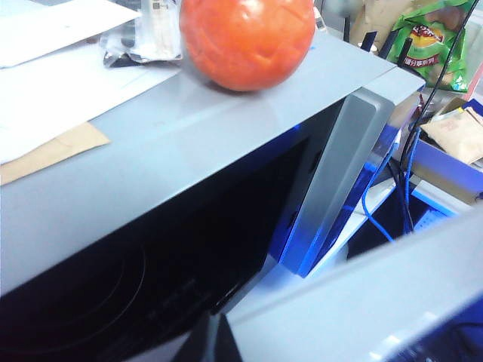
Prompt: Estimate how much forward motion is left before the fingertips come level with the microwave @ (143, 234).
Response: 5.0 centimeters.

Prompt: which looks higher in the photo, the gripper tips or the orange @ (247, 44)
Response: The orange @ (247, 44).

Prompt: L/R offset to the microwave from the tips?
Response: Left: 3.5 centimeters.

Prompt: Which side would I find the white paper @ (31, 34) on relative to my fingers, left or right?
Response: Left.

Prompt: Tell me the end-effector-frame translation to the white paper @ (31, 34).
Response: Left: 12.4 centimeters / up: 5.7 centimeters / forward: 15.9 centimeters.

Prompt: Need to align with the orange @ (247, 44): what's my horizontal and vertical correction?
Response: Right: 0.8 centimeters / up: 5.6 centimeters.

